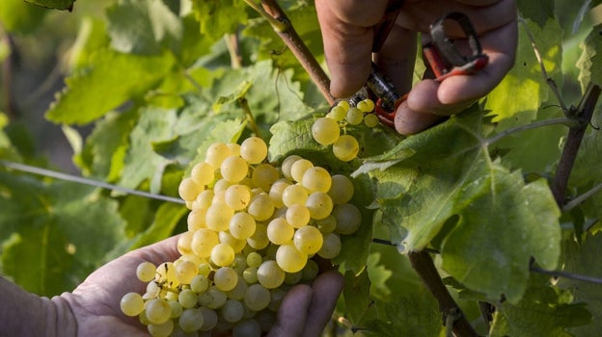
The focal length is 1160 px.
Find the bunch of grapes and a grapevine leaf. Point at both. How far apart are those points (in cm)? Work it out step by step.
Bunch of grapes: pixel (340, 123), depth ≈ 69.3 cm
Grapevine leaf: pixel (477, 207), depth ≈ 61.3 cm
Difference in the image plane ≈ 8.4 cm
Depth difference = 69.3 - 61.3 = 8.0 cm
Total distance = sqrt(difference in the image plane^2 + depth difference^2) = sqrt(8.4^2 + 8.0^2) = 11.6 cm
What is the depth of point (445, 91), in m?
0.612
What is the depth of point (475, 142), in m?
0.644
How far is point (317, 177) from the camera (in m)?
0.659
